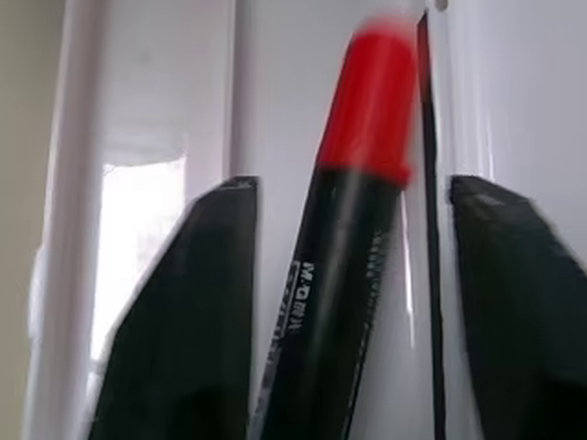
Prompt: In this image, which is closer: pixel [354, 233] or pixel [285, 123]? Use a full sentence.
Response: Comparing pixel [354, 233] and pixel [285, 123], the smaller distance from the camera belongs to pixel [354, 233].

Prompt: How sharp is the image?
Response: The image is soft and somewhat blurry.

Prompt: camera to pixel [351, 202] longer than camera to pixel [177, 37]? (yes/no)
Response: No

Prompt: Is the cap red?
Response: Yes, it's red.

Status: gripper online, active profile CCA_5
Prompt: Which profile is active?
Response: The active profile is CCA_5.

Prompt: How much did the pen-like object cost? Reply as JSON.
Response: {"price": null, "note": "can't tell from the photo"}

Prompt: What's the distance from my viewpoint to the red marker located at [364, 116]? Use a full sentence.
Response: The camera sees the red marker located at [364, 116] at a depth of 152 mm.

